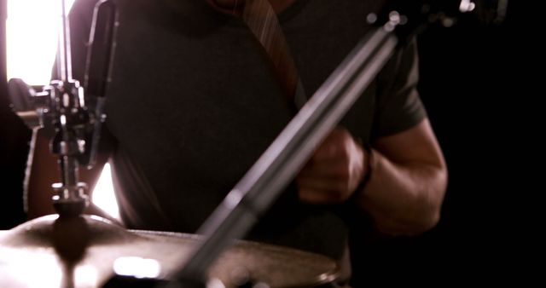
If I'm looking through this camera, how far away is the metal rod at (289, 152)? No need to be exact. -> Around 62 in
